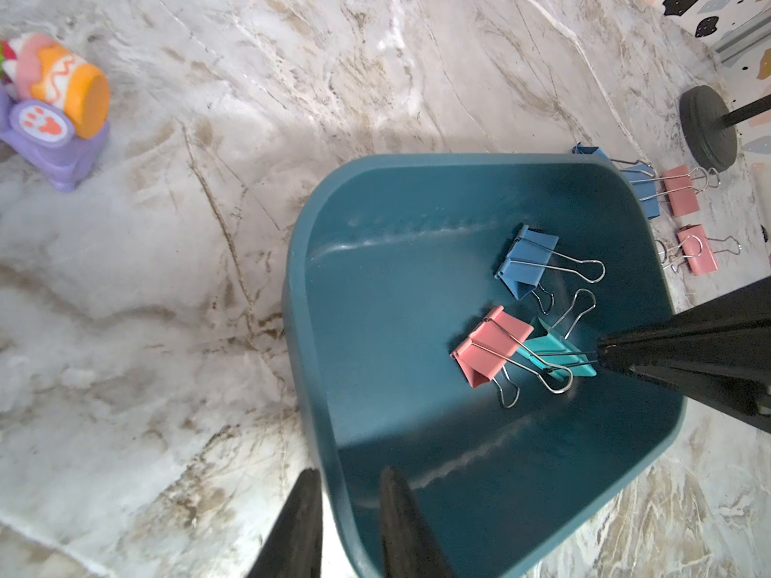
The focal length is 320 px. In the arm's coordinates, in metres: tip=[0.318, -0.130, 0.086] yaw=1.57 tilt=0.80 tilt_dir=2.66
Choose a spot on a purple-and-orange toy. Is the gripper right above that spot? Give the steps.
Purple-and-orange toy: pixel (64, 139)
Going straight down, the gripper lands at: (345, 476)
Error right in the image: about -0.092 m
Error up in the image: about 0.103 m
Image right, in the arm's axes = (cos(yaw), sin(yaw)) = (cos(1.57), sin(1.57)) = (0.001, 1.000)
Image up, in the arm's axes = (-sin(yaw), cos(yaw)) = (-1.000, 0.001)
Move = error right * image right + error up * image up = -0.092 * (0.001, 1.000) + 0.103 * (-1.000, 0.001) = (-0.103, -0.092) m
New position = tip + move = (0.318, -0.130) + (-0.103, -0.092) = (0.215, -0.222) m
Distance to move = sqrt((-0.103)^2 + (-0.092)^2) = 0.138 m
Lined up (within 0.02 m)? 0.138 >= 0.02, so no
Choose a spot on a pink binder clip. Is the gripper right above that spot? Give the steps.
Pink binder clip: pixel (488, 350)
Going straight down, the gripper lands at: (345, 476)
Error right in the image: about 0.119 m
Error up in the image: about 0.042 m
Image right, in the arm's axes = (cos(yaw), sin(yaw)) = (cos(1.57), sin(1.57)) = (0.001, 1.000)
Image up, in the arm's axes = (-sin(yaw), cos(yaw)) = (-1.000, 0.001)
Move = error right * image right + error up * image up = 0.119 * (0.001, 1.000) + 0.042 * (-1.000, 0.001) = (-0.042, 0.119) m
New position = tip + move = (0.318, -0.130) + (-0.042, 0.119) = (0.276, -0.011) m
Distance to move = sqrt((-0.042)^2 + 0.119^2) = 0.126 m
Lined up (within 0.02 m)? 0.126 >= 0.02, so no
